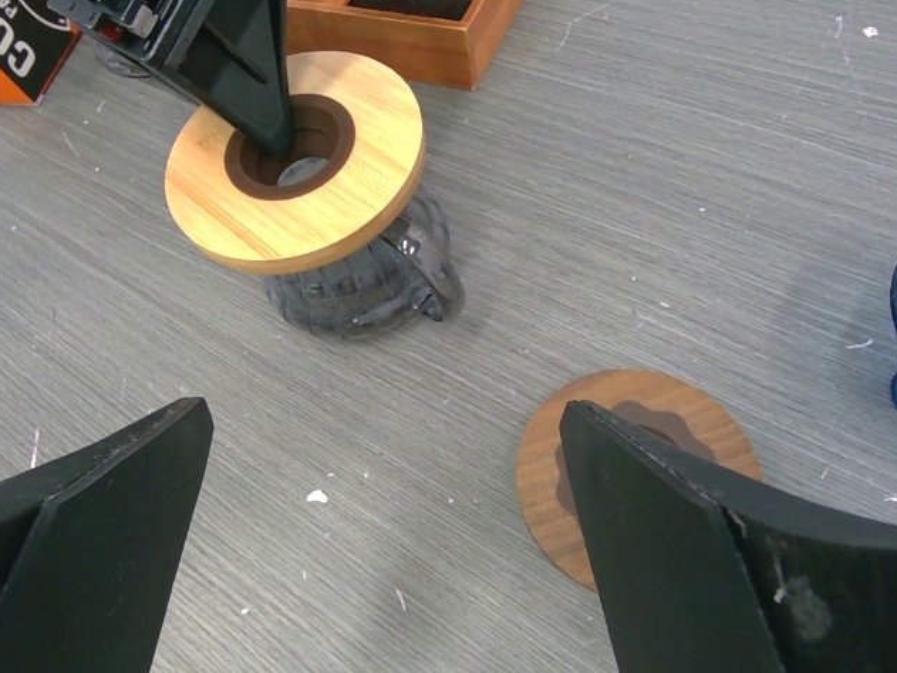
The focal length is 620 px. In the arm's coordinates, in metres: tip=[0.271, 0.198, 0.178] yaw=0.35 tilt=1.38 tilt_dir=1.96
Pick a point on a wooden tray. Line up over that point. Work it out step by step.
Wooden tray: pixel (437, 50)
Where the gripper would land: (455, 542)
Error right in the image ≈ 0.009 m, ignoring height (the point only appears left of the landing spot because of the viewpoint)
Error up in the image ≈ 0.294 m
Image right, in the arm's axes = (cos(yaw), sin(yaw)) = (cos(0.35), sin(0.35)) = (0.939, 0.343)
Image up, in the arm's axes = (-sin(yaw), cos(yaw)) = (-0.343, 0.939)
Move = error right · image right + error up · image up = 0.009 · (0.939, 0.343) + 0.294 · (-0.343, 0.939) = (-0.092, 0.279) m
Goal = tip + move = (0.271, 0.198) + (-0.092, 0.279) = (0.179, 0.477) m
Length of the move = √((-0.092)² + 0.279²) = 0.294 m
Already lined up (within 0.02 m)? 0.294 ≥ 0.02, so no
